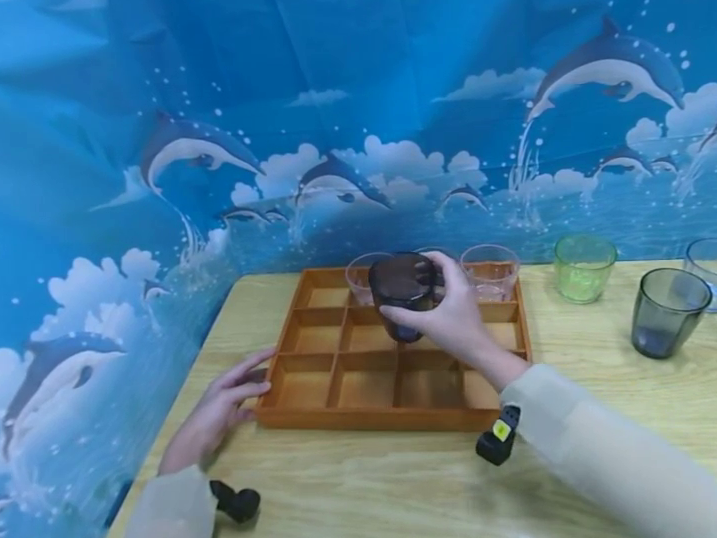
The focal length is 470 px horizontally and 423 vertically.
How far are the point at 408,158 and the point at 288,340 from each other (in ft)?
1.142

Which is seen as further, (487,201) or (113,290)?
(487,201)

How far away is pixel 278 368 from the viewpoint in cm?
68.9

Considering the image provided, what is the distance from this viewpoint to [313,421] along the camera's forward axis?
0.614m

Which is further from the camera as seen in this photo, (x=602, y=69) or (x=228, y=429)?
(x=228, y=429)

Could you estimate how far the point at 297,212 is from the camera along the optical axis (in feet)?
2.493

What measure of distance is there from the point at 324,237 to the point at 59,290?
0.373 meters

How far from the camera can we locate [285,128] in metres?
0.668

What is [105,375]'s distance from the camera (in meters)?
0.559

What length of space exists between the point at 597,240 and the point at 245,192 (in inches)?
21.42

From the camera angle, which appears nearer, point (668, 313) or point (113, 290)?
point (668, 313)

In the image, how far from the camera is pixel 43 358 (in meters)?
0.481

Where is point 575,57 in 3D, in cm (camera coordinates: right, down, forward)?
(26.0, -28.1, 53.2)

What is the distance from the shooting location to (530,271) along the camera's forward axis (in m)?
0.754

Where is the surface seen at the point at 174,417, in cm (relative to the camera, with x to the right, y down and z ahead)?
(-24.4, 21.7, 67.6)

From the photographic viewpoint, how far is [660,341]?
1.866 feet

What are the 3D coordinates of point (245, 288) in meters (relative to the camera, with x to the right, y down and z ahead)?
(-0.195, 0.035, 0.851)

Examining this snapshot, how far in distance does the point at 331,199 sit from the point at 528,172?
0.293m

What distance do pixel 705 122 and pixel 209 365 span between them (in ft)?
2.580

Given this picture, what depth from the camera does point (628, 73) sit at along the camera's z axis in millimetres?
542

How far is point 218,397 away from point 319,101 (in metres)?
0.435
